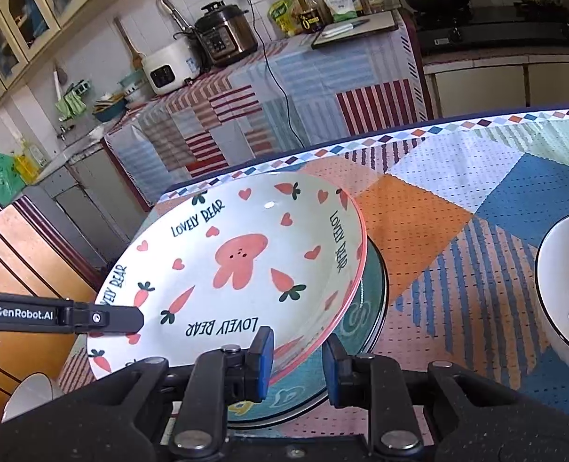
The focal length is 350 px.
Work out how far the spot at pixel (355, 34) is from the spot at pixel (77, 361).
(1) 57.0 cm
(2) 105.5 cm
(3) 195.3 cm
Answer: (2)
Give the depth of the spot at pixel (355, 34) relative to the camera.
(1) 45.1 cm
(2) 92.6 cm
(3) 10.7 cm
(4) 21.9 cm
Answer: (2)
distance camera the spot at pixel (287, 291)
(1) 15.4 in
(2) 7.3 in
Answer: (2)
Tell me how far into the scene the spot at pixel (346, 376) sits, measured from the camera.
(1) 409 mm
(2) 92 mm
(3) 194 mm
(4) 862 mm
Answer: (2)
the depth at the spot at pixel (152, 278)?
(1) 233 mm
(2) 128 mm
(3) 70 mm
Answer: (1)
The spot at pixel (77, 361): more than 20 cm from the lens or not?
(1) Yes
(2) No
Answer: (1)
